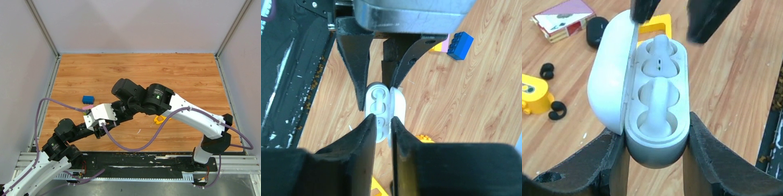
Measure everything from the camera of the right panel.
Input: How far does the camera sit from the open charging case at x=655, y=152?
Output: About 10.6 centimetres.
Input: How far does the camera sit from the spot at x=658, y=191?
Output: About 36.0 centimetres.
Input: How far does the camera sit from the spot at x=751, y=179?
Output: About 7.4 centimetres.
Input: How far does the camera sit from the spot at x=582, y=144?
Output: About 39.9 centimetres.
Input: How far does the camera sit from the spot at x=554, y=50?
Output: About 50.2 centimetres.
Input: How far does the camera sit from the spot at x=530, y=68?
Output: About 48.1 centimetres.
